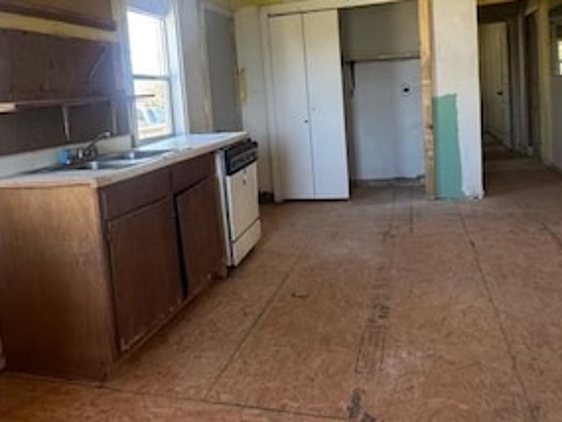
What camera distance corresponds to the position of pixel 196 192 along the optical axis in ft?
10.1

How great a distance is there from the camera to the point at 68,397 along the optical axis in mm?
2243

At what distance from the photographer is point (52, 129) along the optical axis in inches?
107

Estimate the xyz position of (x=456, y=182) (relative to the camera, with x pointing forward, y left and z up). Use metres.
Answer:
(5.18, -1.73, 0.32)

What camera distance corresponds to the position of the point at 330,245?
4040 millimetres

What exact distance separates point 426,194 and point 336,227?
132cm

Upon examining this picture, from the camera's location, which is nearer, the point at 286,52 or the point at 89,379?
the point at 89,379

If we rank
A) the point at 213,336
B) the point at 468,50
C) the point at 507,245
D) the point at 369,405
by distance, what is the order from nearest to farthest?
the point at 369,405 < the point at 213,336 < the point at 507,245 < the point at 468,50

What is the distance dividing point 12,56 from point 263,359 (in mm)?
1880

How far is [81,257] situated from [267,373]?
0.94 metres

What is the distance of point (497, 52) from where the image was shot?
8.73m

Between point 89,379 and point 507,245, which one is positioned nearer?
point 89,379

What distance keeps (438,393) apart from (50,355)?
5.46 feet

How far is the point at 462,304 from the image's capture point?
2.88 meters

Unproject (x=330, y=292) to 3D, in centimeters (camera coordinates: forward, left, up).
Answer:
(315, -28, -46)

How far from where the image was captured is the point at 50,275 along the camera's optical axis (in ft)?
7.44

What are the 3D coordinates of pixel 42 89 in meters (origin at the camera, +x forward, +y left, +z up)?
(2.58, 1.26, 0.64)

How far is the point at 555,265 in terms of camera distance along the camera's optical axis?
3342 millimetres

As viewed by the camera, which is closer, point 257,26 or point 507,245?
point 507,245

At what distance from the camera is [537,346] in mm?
2430

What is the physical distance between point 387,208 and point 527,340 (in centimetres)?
264

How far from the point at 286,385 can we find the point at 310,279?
1.19 metres

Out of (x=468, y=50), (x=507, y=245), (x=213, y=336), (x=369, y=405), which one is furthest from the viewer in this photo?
(x=468, y=50)
